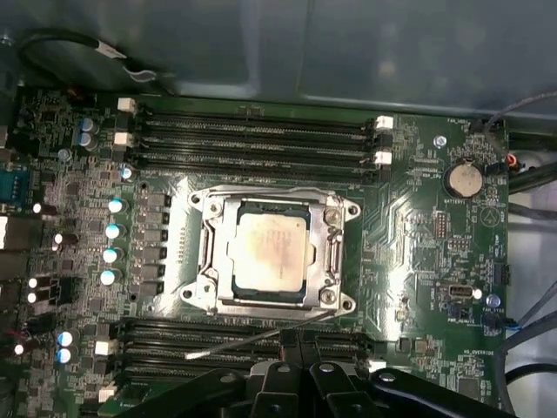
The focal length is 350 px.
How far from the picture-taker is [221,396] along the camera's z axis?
0.098 meters

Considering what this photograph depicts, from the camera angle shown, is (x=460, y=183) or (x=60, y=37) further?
(x=460, y=183)

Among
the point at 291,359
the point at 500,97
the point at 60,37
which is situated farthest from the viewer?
the point at 500,97

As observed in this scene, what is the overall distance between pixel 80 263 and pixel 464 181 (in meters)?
0.233

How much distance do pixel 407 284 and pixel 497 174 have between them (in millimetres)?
87

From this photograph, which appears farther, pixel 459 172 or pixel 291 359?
pixel 459 172

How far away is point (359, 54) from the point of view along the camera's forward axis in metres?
0.157

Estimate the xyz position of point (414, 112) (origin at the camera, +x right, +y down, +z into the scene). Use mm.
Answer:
(86, -62, 213)

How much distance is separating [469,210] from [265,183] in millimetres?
125

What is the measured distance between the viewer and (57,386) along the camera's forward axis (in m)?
0.197

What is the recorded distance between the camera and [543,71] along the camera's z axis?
0.160m

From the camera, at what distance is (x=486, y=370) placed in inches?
7.94

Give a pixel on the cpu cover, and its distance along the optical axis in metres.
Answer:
(218, 254), 0.198 metres

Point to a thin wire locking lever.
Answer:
(252, 338)

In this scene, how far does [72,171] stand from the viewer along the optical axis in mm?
207

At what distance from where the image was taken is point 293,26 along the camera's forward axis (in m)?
0.140

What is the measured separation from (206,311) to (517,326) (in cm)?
17.1

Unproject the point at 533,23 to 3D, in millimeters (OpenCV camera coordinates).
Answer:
(96, -70, 128)

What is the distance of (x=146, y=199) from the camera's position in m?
0.206
